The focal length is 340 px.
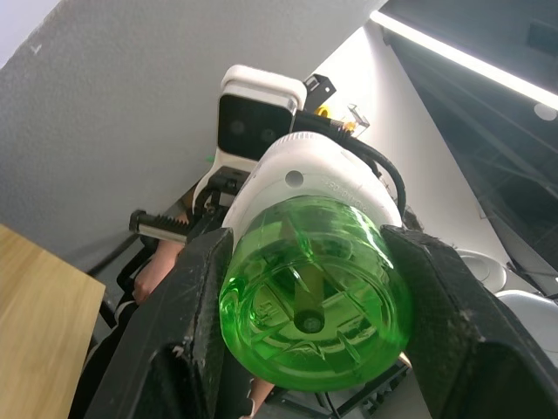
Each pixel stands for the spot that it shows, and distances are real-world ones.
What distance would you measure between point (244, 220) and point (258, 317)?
37 mm

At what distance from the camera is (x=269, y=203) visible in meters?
0.111

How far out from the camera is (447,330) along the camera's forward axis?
0.212ft

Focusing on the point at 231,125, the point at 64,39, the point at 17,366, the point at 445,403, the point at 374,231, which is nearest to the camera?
the point at 445,403

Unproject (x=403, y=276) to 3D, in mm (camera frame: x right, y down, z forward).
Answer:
(30, 17, 84)

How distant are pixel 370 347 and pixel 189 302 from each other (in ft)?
0.145

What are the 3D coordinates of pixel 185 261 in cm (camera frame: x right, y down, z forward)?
(-2.2, 1.2, 7.9)

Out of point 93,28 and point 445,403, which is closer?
point 445,403

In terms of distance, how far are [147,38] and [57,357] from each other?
530 mm

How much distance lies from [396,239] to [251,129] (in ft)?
0.407

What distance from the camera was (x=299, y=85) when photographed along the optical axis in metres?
0.196

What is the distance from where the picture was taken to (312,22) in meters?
0.803

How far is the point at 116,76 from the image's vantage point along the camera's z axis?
2.105ft

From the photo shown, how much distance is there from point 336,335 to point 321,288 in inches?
0.53

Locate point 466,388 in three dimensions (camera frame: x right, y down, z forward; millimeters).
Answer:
(34, 33, 63)

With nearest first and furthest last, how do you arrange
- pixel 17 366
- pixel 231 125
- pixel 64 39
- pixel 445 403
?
pixel 445 403, pixel 231 125, pixel 17 366, pixel 64 39

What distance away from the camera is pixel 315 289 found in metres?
0.080

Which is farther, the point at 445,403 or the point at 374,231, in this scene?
the point at 374,231

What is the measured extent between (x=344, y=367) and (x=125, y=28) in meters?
0.687

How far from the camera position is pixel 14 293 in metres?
0.399

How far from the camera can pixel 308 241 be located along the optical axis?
79 millimetres

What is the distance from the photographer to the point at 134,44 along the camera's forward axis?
0.621 meters
